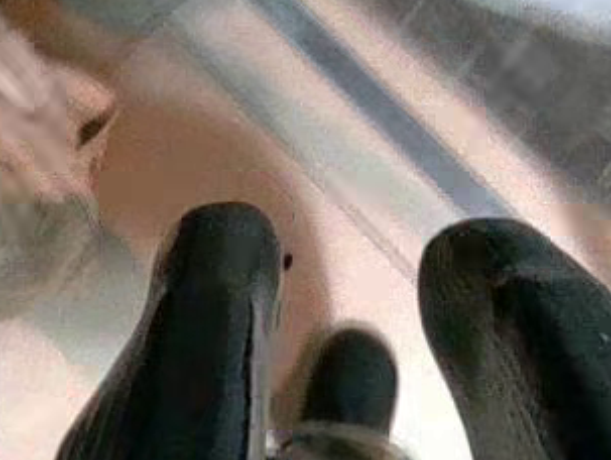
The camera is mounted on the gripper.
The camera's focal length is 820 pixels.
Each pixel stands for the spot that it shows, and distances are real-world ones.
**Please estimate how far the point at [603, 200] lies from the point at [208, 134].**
445 mm

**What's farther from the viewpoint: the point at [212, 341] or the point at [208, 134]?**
the point at [208, 134]

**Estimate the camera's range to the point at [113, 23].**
701 mm

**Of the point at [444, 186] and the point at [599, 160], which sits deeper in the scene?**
the point at [444, 186]

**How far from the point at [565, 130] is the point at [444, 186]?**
387 mm

